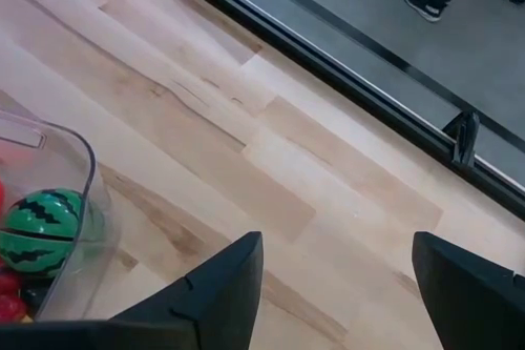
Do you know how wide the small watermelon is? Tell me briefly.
About 4.6cm across.
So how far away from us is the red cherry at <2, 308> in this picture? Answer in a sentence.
I'd say 21.7cm.
